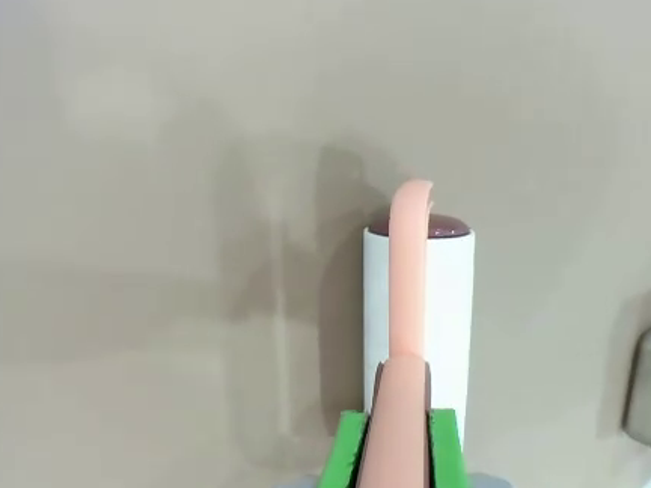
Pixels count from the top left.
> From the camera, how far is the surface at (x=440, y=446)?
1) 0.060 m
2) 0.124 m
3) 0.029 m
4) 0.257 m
2
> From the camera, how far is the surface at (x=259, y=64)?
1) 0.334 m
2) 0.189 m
2
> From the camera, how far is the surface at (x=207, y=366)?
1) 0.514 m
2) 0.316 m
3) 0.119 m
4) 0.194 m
4
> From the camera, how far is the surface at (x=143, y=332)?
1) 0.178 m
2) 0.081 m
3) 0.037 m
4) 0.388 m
1
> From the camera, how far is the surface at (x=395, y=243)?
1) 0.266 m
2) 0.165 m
2
